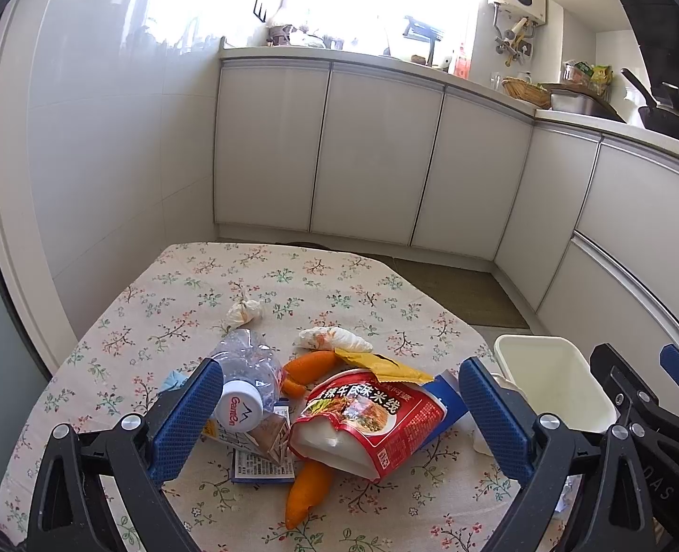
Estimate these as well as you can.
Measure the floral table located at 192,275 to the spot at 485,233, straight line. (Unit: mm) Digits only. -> 1115
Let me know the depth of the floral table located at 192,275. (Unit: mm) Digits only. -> 466
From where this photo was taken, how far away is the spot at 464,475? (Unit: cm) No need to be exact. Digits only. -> 23
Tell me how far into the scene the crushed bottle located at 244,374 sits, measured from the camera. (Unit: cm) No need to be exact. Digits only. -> 20
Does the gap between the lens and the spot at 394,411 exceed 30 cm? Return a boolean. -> False
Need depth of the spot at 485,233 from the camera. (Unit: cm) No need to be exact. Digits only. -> 112
